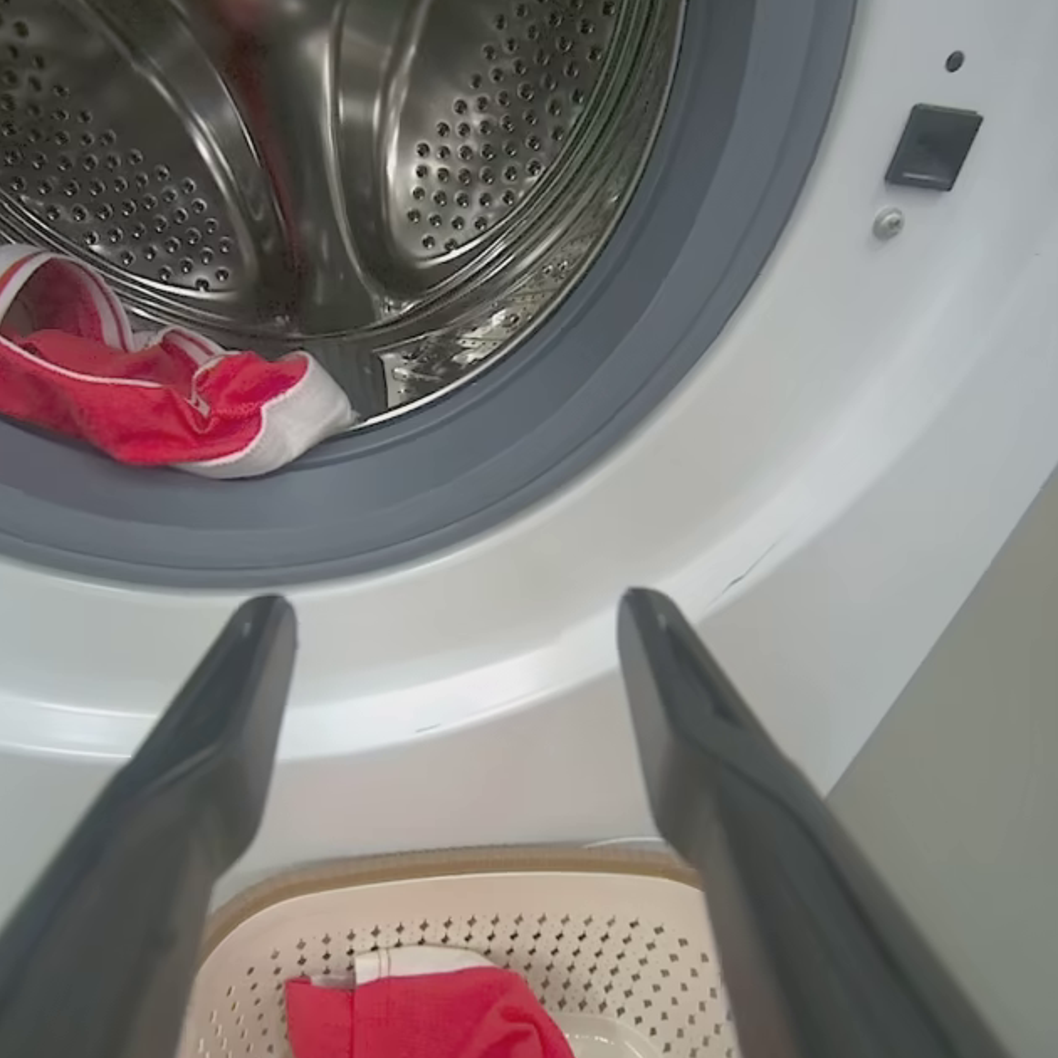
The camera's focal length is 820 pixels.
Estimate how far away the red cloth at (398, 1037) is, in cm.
41.9
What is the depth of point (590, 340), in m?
0.284
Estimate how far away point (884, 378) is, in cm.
28.1
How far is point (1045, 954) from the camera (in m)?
0.563
